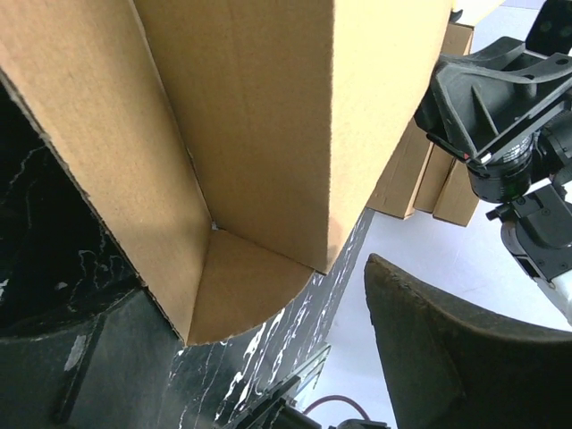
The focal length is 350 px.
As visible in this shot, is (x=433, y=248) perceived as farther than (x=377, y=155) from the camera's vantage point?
Yes

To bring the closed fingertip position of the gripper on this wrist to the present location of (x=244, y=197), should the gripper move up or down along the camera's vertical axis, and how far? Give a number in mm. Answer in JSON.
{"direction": "up", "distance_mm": 26}

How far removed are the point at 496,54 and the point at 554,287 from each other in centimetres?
22.2

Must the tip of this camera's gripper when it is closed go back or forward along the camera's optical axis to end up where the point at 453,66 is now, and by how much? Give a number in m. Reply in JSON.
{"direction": "forward", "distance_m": 0.081}

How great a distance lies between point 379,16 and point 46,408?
4.55 inches

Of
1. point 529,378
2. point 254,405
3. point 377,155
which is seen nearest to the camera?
point 529,378

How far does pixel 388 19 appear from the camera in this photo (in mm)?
101

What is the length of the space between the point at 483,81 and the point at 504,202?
0.515 ft

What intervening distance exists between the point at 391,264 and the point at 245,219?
0.058 metres

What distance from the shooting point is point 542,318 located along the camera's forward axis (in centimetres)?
58.7

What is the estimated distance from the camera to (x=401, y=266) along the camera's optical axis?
2.179 ft

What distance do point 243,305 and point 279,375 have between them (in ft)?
1.048

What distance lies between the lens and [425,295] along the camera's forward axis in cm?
9.6

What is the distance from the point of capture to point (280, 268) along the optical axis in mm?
148

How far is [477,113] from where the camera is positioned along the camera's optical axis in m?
0.253

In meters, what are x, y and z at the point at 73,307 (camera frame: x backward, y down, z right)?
(-0.087, 0.023, -0.052)

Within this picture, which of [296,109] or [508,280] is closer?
[296,109]

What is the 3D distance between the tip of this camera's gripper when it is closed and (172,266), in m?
0.043

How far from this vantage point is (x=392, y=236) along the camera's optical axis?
67.3 centimetres

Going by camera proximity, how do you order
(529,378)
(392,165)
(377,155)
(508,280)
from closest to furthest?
(529,378) < (377,155) < (392,165) < (508,280)

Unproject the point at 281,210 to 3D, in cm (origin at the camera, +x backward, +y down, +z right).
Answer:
(-12.3, -0.2, 0.1)

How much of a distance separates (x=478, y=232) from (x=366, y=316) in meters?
0.257

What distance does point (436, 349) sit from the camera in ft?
0.262

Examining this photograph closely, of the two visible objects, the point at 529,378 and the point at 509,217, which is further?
the point at 509,217

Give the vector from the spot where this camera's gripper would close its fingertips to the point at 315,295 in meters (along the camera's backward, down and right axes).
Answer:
(-0.298, 0.081, 0.048)

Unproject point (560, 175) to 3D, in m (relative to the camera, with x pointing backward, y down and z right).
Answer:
(-0.321, -0.038, 0.261)

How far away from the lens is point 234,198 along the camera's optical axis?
0.133m
